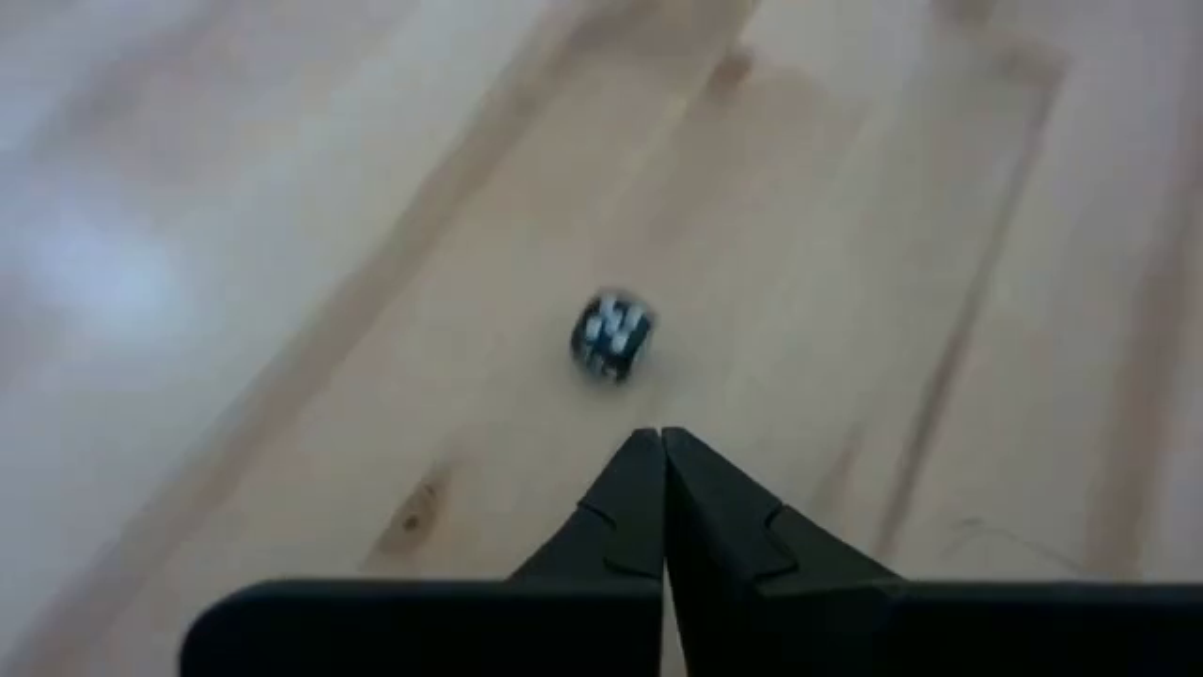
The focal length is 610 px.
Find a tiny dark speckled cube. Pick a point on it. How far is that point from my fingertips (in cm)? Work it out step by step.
Where the fingertips would meet: at (663, 450), depth ≈ 11.0 cm
Tiny dark speckled cube: at (615, 337), depth ≈ 12.5 cm
Ahead = object depth - fingertip depth = 12.5 - 11.0 = 1.5 cm
Right of the fingertips ≈ -0.8 cm
Down from the fingertips ≈ -2.0 cm
Straight-line distance = √(ahead² + right² + down²) = √(1.5² + (-0.8)² + (-2.0)²) = 2.6 cm
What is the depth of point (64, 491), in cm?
11.9
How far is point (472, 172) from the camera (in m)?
0.154
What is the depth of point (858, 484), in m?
0.122
